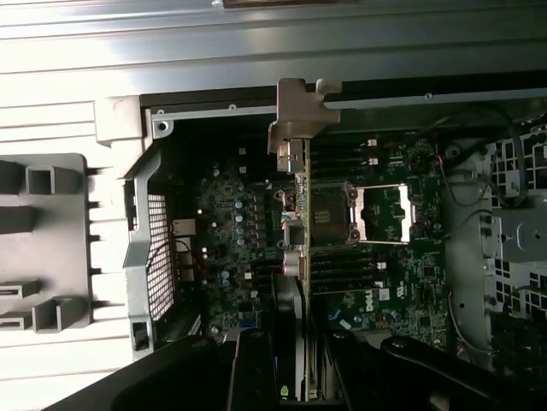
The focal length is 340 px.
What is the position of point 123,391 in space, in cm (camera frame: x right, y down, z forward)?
(-3.4, 4.1, 7.6)

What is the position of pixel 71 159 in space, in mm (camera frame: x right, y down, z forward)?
(-236, -59, 392)

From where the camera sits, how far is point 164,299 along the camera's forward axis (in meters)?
0.32

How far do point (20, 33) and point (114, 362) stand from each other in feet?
1.34

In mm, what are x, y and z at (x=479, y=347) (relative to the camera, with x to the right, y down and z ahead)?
(249, 166, 401)

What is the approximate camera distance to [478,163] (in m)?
0.41

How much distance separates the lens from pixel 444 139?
1.299 ft

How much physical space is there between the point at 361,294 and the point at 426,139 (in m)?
0.19

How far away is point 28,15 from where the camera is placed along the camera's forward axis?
1.299 ft

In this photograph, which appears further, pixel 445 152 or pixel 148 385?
pixel 445 152

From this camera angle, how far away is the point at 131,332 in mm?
235

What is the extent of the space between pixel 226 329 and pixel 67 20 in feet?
1.34

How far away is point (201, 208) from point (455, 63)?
348 mm

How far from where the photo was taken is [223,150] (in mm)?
379

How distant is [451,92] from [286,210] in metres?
0.20

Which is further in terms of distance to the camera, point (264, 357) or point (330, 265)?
point (330, 265)

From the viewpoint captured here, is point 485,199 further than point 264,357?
Yes

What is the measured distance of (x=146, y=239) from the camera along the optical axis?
0.25m

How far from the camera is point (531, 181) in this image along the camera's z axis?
1.097 ft

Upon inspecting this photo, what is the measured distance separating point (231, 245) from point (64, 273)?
0.20 m

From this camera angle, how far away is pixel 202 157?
14.95 inches
